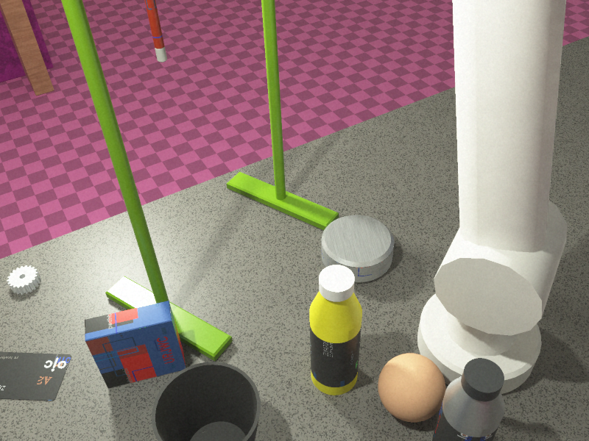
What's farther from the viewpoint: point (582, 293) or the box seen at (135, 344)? Point (582, 293) is the farther one.
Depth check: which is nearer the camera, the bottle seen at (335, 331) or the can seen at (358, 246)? Looks like the bottle.
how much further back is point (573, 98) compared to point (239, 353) Point (573, 98) sits 32.0 centimeters further back.
